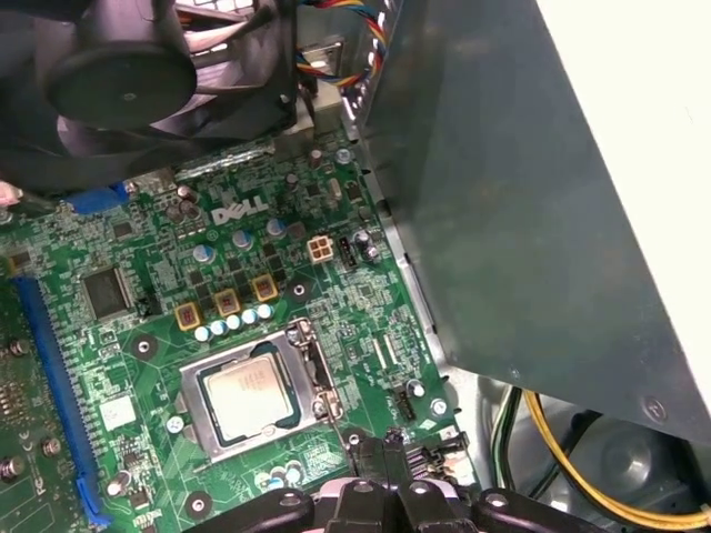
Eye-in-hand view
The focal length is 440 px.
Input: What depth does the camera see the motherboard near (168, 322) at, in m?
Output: 0.204
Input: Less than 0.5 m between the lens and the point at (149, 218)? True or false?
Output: true
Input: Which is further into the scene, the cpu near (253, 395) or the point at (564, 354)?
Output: cpu near (253, 395)
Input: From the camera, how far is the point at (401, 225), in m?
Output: 0.222
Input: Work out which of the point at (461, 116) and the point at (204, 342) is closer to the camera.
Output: point at (461, 116)
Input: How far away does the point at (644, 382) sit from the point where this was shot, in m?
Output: 0.092
